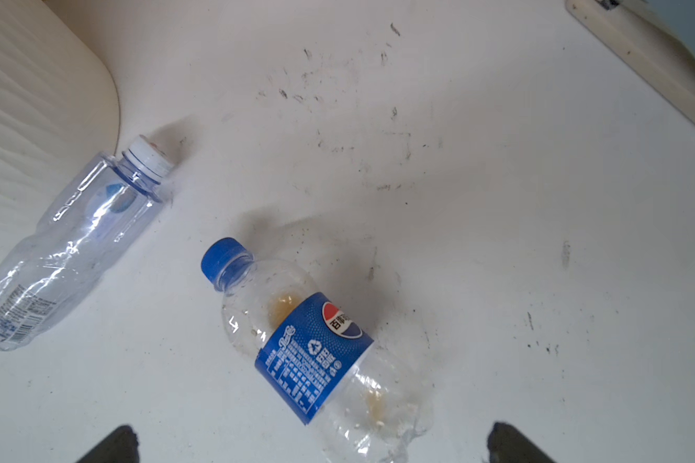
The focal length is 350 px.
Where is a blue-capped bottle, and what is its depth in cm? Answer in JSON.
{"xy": [341, 381], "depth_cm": 17.5}
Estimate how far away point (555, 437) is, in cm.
19.9
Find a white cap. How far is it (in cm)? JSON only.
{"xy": [142, 153], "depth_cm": 25.6}
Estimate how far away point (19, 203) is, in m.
0.26
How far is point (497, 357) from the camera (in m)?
0.21
